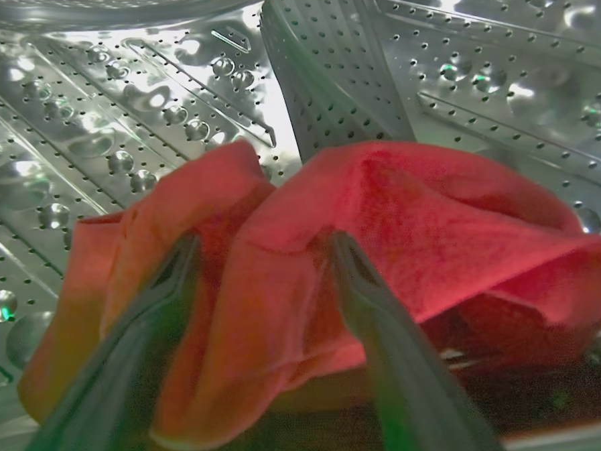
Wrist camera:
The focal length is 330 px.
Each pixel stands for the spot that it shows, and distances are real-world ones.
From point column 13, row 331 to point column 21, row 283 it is 0.026 m.
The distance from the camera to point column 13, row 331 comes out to 0.161 m.
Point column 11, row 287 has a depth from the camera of 0.167 m.
